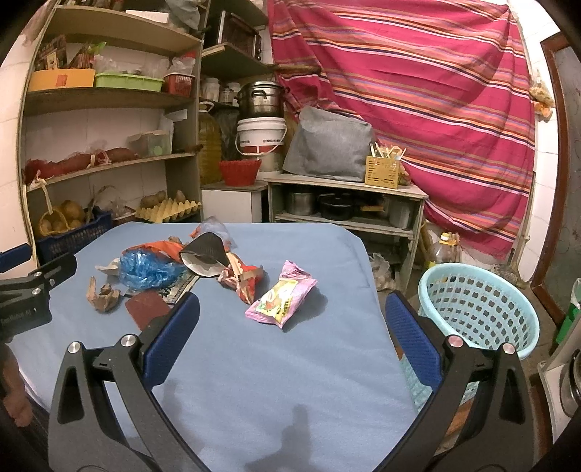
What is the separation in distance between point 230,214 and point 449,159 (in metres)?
1.279

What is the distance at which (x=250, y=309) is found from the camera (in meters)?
0.272

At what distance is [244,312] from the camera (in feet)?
0.925

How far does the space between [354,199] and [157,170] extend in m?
1.081

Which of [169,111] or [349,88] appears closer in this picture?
[169,111]

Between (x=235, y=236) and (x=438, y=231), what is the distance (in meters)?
1.268

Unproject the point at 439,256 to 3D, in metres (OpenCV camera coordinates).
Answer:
(0.810, 0.136, 1.019)

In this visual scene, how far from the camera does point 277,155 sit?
1.252 metres

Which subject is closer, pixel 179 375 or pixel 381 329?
pixel 179 375

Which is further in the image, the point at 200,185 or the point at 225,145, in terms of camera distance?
the point at 225,145

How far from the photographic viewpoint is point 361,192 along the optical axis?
109.0 cm

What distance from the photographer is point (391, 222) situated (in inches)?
39.97

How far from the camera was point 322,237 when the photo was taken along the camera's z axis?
50.6 cm

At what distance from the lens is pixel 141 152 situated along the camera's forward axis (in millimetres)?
790

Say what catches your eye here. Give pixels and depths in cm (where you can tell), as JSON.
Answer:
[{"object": "pink snack wrapper", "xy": [281, 298], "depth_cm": 26.1}, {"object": "light blue laundry-style basket", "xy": [479, 309]}]

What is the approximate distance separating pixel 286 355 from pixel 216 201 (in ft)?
3.244

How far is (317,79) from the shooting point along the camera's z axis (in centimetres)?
113.8

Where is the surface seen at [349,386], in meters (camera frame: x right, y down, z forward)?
(0.057, 0.148, 0.172)
